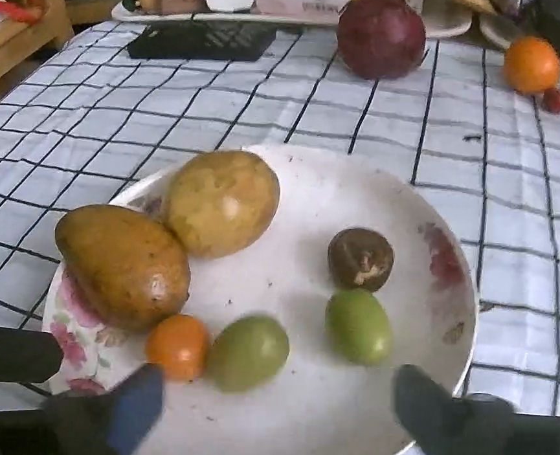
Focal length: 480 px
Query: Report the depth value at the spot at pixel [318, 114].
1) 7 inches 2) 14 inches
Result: 2
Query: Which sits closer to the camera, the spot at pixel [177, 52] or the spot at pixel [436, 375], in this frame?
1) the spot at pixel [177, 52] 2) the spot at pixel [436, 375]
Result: 2
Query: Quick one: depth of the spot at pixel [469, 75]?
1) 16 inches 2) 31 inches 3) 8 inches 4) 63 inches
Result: 1
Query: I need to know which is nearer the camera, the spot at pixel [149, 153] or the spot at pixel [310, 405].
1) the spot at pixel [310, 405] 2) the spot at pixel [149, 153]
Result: 1
